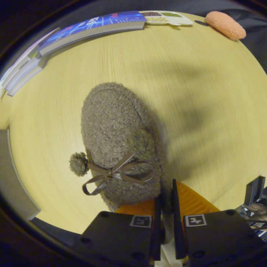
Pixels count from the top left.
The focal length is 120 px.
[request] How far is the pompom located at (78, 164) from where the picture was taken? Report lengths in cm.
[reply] Roughly 10.1 cm.
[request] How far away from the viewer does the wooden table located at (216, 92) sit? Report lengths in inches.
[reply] It's about 6.5 in away.
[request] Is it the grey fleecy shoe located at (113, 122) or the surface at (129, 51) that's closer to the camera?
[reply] The grey fleecy shoe located at (113, 122), by the look of it.
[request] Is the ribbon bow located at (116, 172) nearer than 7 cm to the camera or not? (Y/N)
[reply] N.
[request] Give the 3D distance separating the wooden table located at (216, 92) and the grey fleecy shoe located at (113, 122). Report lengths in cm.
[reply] Just about 18.4 cm.
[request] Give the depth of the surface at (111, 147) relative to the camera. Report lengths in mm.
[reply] Roughly 100 mm from the viewpoint.
